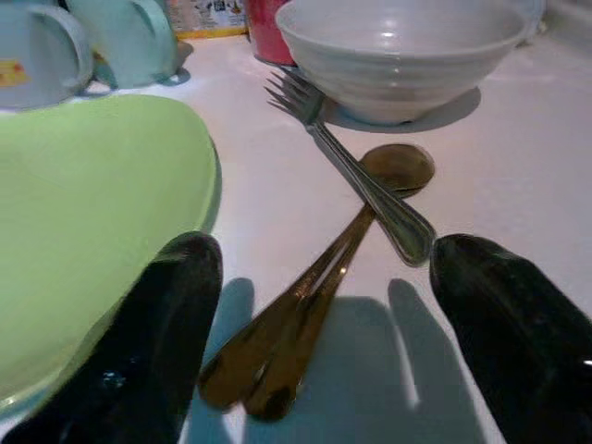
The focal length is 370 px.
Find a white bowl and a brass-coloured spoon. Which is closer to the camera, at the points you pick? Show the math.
White bowl: pixel (389, 43), depth ≈ 28.2 cm
Brass-coloured spoon: pixel (403, 166), depth ≈ 21.5 cm
Depths: 21.5 < 28.2
Answer: brass-coloured spoon
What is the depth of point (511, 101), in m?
0.283
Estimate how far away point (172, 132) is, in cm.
22.6
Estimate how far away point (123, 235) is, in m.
0.176
